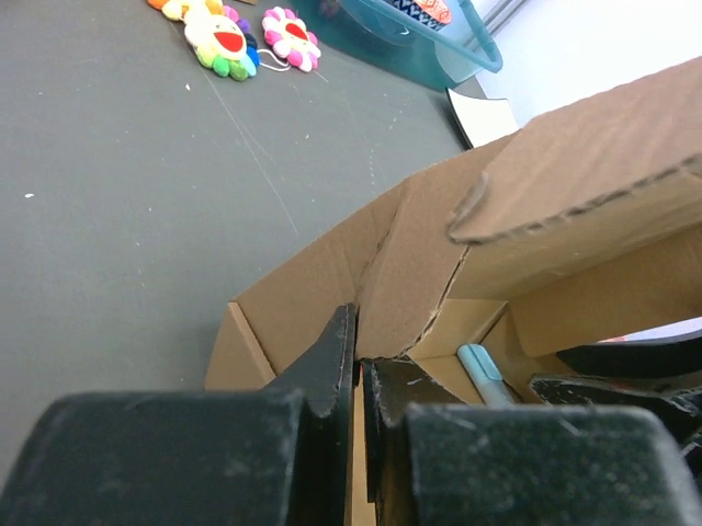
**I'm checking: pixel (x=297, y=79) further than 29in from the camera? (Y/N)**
N

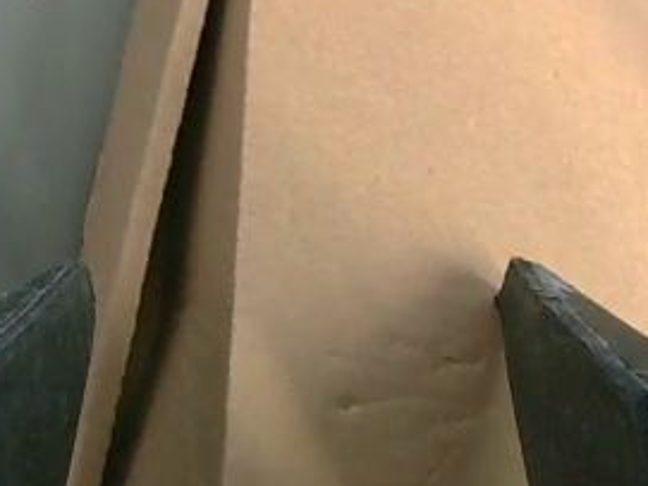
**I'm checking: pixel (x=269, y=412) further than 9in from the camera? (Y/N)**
N

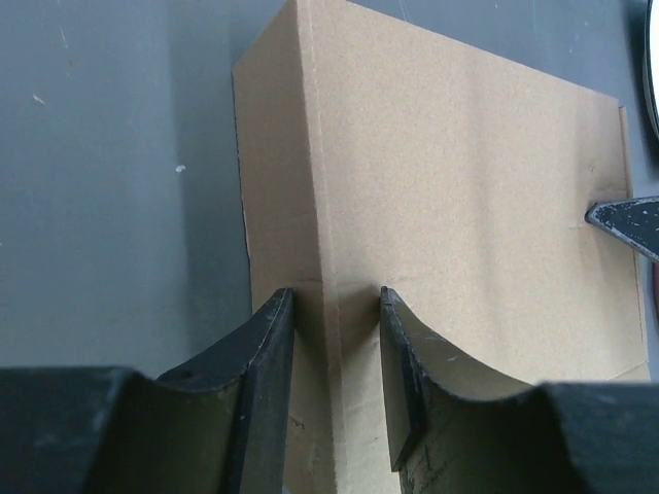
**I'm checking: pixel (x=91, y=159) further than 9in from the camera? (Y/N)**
N

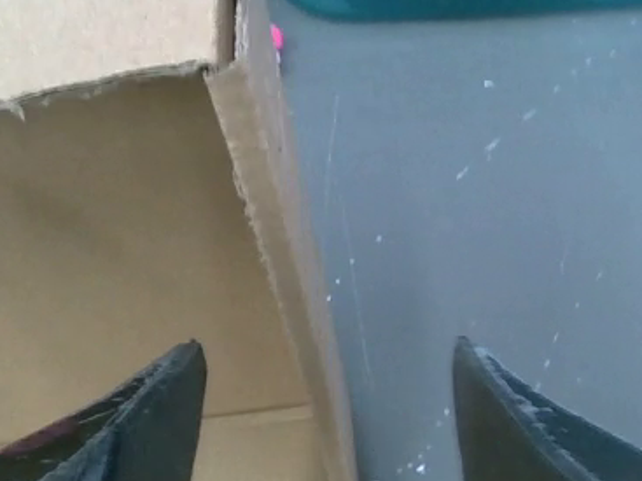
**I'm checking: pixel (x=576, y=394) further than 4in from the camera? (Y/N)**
Y

